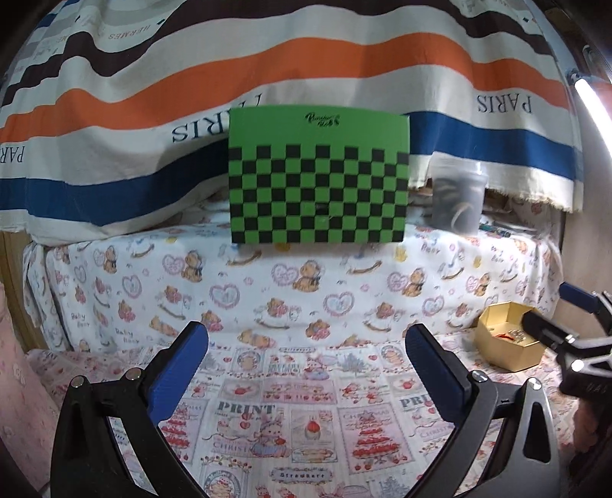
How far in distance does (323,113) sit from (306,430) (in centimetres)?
27.7

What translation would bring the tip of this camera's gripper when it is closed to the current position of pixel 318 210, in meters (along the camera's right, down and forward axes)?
(0.013, -0.076, 0.083)

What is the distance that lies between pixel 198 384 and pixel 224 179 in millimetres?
277

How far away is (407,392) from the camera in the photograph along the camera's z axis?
0.644ft

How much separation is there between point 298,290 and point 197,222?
19.6 cm

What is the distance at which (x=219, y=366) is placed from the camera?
23.9cm

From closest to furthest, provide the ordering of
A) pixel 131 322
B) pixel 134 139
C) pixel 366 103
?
pixel 134 139 → pixel 131 322 → pixel 366 103

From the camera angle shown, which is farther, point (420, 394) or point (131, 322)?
point (131, 322)

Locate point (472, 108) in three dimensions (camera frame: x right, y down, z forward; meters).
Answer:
(0.285, -0.249, 0.262)

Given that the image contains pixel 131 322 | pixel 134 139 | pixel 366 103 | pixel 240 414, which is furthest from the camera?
pixel 366 103

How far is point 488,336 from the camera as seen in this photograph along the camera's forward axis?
0.22 m

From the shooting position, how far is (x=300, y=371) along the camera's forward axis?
9.30 inches

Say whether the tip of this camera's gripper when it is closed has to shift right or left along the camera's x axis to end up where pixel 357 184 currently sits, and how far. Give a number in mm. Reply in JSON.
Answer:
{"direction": "right", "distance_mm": 50}

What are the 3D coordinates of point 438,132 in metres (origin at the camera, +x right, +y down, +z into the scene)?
(0.180, -0.166, 0.248)

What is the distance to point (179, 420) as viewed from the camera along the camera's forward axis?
0.15 meters

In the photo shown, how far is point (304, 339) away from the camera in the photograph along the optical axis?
0.916 ft

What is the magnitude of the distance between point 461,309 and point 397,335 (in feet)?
0.36

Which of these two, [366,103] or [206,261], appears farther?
[366,103]

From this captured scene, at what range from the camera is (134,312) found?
0.25 meters

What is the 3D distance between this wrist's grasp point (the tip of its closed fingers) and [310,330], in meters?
0.15

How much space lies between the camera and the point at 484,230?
312 mm

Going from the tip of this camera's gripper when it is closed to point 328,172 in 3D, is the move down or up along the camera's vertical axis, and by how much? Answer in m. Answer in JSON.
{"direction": "up", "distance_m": 0.109}

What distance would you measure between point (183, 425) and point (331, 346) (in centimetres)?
19.7

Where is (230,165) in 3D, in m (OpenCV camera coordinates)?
(-0.068, -0.082, 0.195)

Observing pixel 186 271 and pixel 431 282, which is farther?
pixel 431 282

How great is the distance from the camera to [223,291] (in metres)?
0.25

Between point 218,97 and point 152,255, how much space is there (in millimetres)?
207
